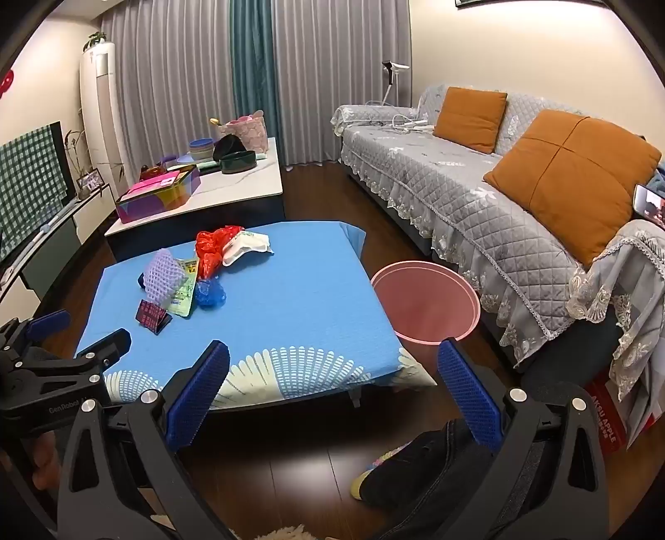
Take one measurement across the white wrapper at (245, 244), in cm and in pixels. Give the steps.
Real span ≈ 11.6 cm
Endpoints: (222, 252), (269, 238)
Apparent span = √((269 - 222)² + (252 - 238)²) = 49 px
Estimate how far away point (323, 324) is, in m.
0.423
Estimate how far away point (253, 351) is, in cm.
38.1
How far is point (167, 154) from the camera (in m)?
1.901
